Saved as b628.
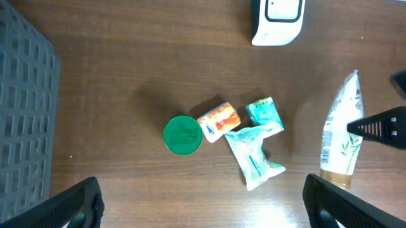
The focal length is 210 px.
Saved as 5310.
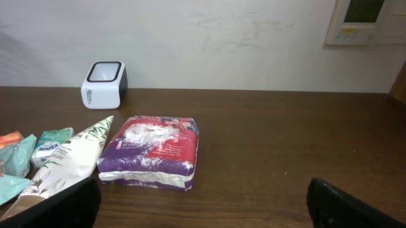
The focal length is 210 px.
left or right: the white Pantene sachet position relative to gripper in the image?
Left
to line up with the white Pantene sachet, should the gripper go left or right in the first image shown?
Right
